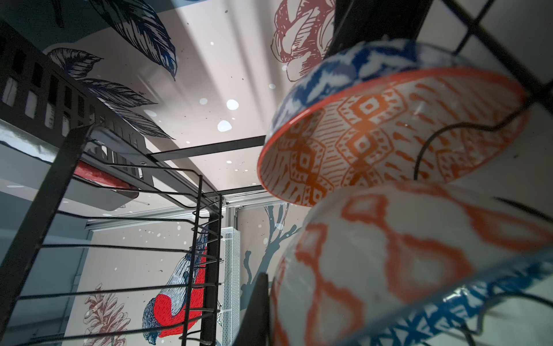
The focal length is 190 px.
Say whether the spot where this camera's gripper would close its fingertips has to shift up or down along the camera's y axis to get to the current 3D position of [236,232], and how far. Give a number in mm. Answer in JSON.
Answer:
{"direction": "down", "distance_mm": 134}

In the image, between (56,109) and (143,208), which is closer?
(56,109)

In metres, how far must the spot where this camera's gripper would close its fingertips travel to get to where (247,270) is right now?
0.605

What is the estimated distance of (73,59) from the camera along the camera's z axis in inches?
10.73

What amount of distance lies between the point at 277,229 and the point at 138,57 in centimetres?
56.0

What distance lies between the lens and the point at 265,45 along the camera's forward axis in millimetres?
274

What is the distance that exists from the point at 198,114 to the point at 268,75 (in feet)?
0.514

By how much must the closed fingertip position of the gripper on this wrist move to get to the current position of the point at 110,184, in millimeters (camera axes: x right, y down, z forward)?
(-196, -34, 136)

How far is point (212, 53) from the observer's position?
0.278 m

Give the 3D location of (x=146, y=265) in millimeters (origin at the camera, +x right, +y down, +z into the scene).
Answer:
(-463, 317, 694)

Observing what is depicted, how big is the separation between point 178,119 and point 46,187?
29.9 centimetres

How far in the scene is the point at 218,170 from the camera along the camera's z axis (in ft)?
1.837

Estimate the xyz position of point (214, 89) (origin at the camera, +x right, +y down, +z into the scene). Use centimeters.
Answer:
(-10.4, -12.9, 33.0)

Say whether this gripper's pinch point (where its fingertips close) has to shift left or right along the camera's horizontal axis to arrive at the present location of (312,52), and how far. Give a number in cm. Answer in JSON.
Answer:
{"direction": "right", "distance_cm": 5.6}

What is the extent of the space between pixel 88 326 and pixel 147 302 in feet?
0.686

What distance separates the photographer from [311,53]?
0.284 metres

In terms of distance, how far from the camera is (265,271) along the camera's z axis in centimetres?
62.4

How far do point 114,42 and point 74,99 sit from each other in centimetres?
9.0

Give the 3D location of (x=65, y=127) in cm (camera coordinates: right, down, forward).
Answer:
(-21.3, -4.1, 19.6)

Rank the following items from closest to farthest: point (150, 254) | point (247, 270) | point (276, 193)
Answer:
point (276, 193)
point (247, 270)
point (150, 254)

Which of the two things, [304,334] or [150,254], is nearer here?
[304,334]

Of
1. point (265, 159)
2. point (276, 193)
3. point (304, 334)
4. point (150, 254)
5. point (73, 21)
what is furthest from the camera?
point (150, 254)

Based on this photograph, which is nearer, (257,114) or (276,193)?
(276,193)

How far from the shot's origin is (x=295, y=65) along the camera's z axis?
0.300m

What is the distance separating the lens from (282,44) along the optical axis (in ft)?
0.894

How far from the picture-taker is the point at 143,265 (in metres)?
0.695

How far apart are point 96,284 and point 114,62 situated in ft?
2.575
